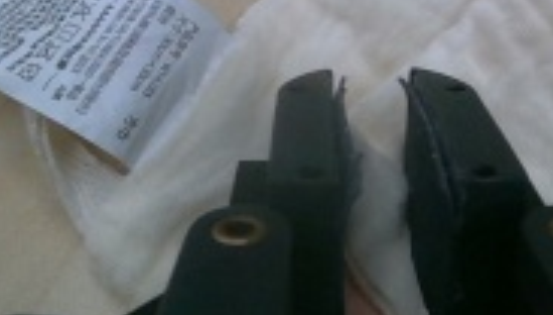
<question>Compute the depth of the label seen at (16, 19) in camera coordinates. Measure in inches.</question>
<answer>5.1 inches</answer>
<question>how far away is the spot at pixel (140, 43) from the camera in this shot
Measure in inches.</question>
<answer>4.2 inches</answer>
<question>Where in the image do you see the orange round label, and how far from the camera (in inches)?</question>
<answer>I don't see the orange round label anywhere in the frame.</answer>
